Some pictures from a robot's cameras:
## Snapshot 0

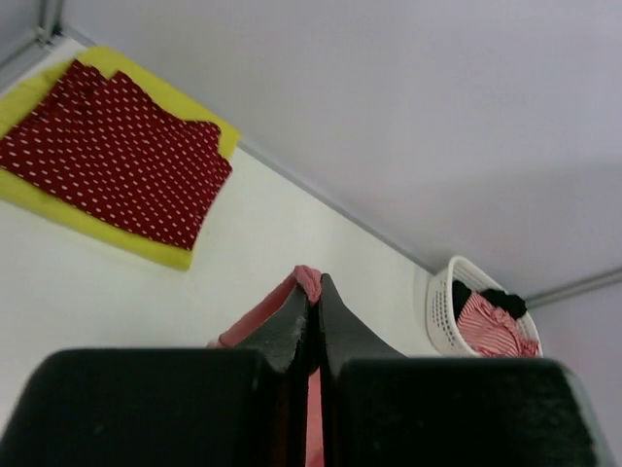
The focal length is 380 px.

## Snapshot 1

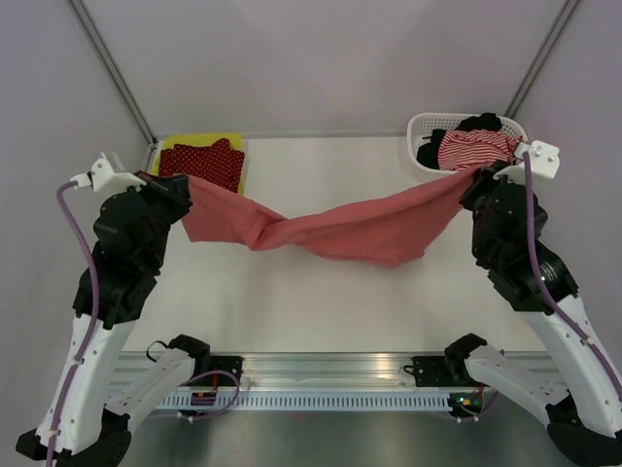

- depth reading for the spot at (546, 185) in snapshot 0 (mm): 721
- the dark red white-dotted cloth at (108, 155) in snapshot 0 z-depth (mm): 492
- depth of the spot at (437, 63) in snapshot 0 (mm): 576
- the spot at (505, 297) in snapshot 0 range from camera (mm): 938
